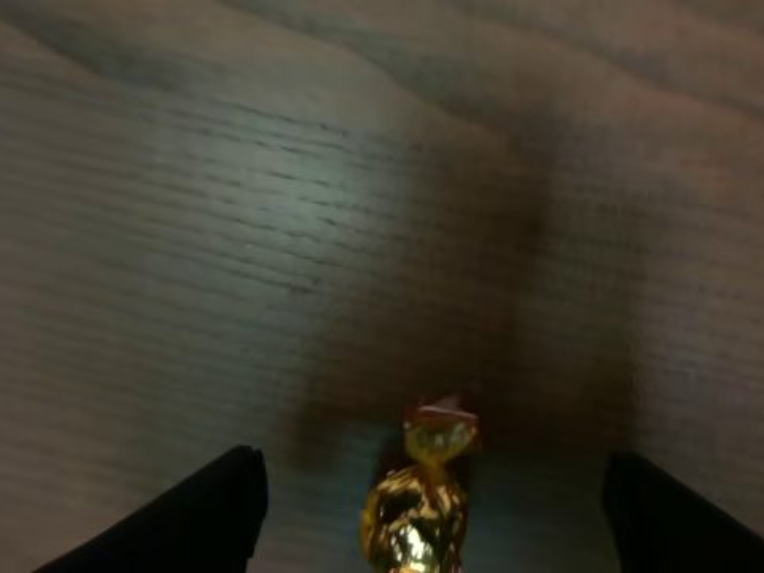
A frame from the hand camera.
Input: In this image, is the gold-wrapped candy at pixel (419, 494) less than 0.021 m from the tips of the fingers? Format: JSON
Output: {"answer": true}
